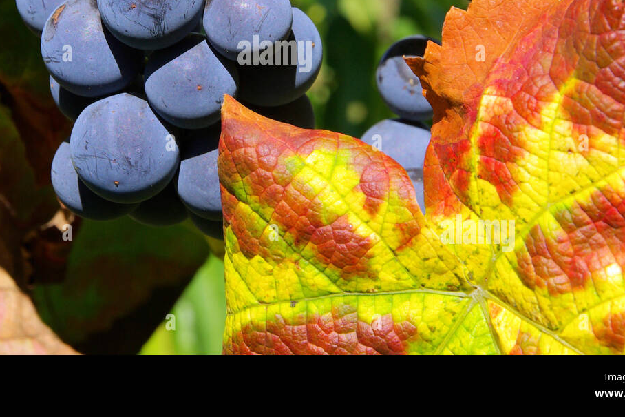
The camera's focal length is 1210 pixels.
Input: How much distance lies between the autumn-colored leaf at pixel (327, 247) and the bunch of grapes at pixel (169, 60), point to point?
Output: roughly 3.6 cm
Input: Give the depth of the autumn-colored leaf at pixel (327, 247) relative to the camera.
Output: roughly 16.8 cm
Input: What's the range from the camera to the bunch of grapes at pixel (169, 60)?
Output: roughly 17.9 cm
